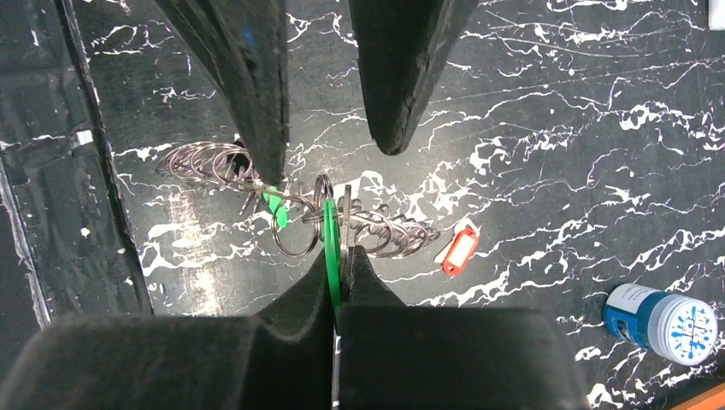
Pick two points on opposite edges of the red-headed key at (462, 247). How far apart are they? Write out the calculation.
Physical span ≈ 5.0 cm
Endpoints: (449, 274), (472, 229)
Span in the image = sqrt((472 - 449)^2 + (274 - 229)^2) = 51 px
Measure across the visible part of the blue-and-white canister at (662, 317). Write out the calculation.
Physical span ≈ 5.9 cm
Endpoints: (653, 350), (669, 293)
Span in the image = sqrt((669 - 653)^2 + (350 - 293)^2) = 59 px
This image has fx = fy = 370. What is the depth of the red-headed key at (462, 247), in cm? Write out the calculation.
Distance = focal length * physical span / span in the image = 370 * 5.0 / 51 = 36.3 cm
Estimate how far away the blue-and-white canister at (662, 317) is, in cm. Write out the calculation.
Distance = focal length * physical span / span in the image = 370 * 5.9 / 59 = 37.0 cm
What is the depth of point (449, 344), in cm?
3.3
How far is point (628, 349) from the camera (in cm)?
42.2
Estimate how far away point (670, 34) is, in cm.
41.7
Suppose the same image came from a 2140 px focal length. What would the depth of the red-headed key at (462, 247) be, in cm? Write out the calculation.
Distance = focal length * physical span / span in the image = 2140 * 5.0 / 51 = 209.8 cm
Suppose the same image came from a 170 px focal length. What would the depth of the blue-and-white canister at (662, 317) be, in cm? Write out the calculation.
Distance = focal length * physical span / span in the image = 170 * 5.9 / 59 = 17.0 cm
